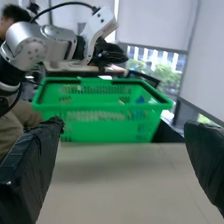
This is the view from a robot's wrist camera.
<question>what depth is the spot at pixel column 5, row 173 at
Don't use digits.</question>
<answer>Fifty-four millimetres.</answer>
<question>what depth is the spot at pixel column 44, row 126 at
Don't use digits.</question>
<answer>Eighty-five millimetres.</answer>
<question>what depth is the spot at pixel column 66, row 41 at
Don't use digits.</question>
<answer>Three hundred nine millimetres.</answer>
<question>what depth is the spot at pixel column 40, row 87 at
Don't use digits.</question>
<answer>Five hundred sixty-nine millimetres.</answer>
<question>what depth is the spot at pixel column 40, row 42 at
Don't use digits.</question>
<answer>Two hundred seventy-seven millimetres.</answer>
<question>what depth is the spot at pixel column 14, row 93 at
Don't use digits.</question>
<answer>Three hundred thirty-six millimetres.</answer>
